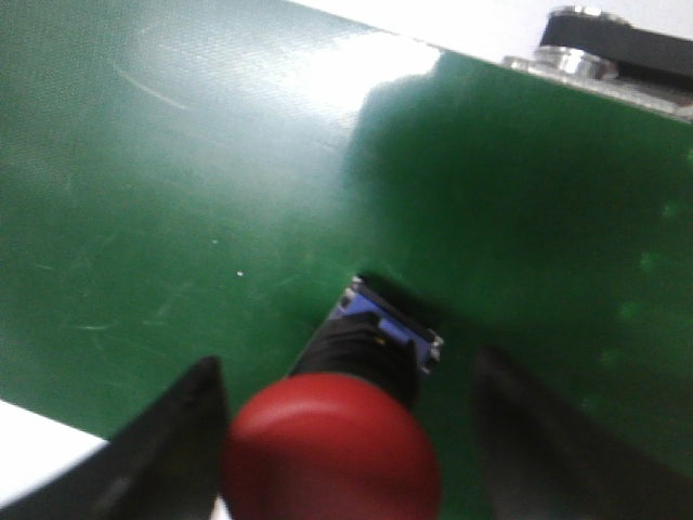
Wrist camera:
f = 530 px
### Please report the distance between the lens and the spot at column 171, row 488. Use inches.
Approx. 2.7 inches

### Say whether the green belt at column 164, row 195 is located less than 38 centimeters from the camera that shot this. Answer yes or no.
Yes

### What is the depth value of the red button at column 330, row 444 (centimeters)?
Approx. 8.8 centimeters

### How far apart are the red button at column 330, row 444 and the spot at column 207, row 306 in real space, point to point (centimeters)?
Approx. 9.2 centimeters

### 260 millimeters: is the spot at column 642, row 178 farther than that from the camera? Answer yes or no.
No

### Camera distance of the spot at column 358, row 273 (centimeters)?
Approx. 16.1 centimeters

